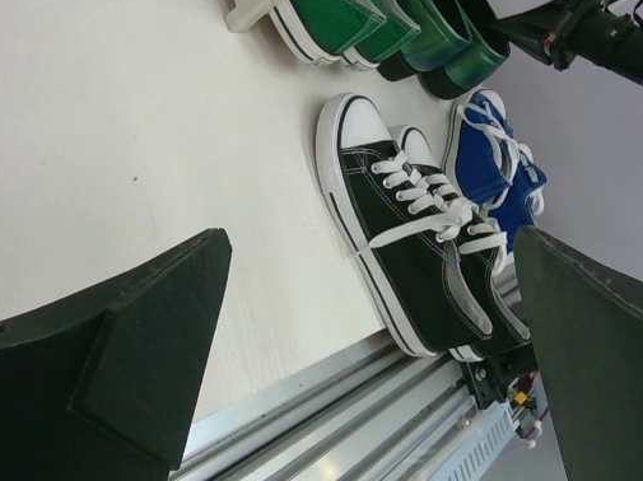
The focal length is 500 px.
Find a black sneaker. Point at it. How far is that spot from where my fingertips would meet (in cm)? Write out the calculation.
Where the fingertips would meet: at (369, 240), depth ≈ 14.9 cm
Black sneaker: at (399, 229), depth ≈ 43.0 cm
Ahead = object depth - fingertip depth = 43.0 - 14.9 = 28.1 cm
Right of the fingertips ≈ 2.7 cm
Down from the fingertips ≈ 2.7 cm
Straight-line distance = sqrt(ahead^2 + right^2 + down^2) = sqrt(28.1^2 + 2.7^2 + 2.7^2) = 28.4 cm
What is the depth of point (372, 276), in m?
0.443
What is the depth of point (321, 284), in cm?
40.7
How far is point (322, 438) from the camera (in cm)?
36.1
